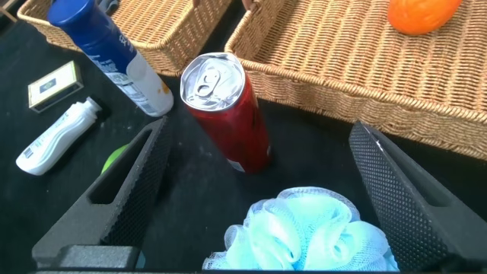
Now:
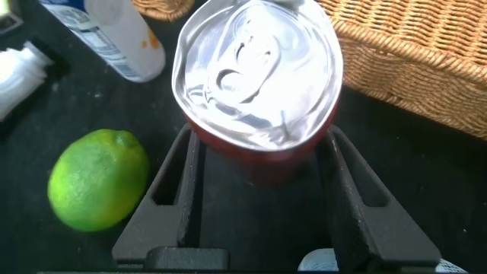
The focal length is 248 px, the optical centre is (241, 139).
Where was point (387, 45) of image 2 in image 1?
[295, 76]
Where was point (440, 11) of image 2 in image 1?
[351, 54]
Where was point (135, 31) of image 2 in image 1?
[154, 83]
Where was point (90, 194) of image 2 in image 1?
hidden
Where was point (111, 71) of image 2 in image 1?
[139, 111]
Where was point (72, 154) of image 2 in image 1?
[115, 156]
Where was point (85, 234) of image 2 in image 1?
hidden
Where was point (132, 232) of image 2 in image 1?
on the gripper
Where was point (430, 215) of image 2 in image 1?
[346, 182]
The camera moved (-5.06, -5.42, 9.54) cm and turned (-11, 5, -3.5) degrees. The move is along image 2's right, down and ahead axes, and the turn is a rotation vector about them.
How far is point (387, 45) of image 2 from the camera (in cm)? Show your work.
Same point in image 1: (295, 76)
Lens distortion: small
With the camera's turn undone = (295, 76) rotated by (11, -5, 3.5) degrees = (281, 27)
Parallax in x = 281 - 387 = -106 px
Pixels from centre = 281 - 241 = 40 px
Depth = (focal length * move right - pixels from centre * move ahead) / parallax = (248 * (-5.06) - 40 * 9.54) / (-106) = (-1254.88 - 381.6) / (-106) = -1636.48 / (-106) = 15.4 cm
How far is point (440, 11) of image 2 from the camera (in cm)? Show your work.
Same point in image 1: (351, 54)
Lens distortion: small
With the camera's turn undone = (351, 54) rotated by (11, -5, 3.5) degrees = (341, 8)
Parallax in x = 341 - 440 = -99 px
Pixels from centre = 341 - 241 = 100 px
Depth = (focal length * move right - pixels from centre * move ahead) / parallax = (248 * (-5.06) - 100 * 9.54) / (-99) = (-1254.88 - 954) / (-99) = -2208.88 / (-99) = 22.3 cm
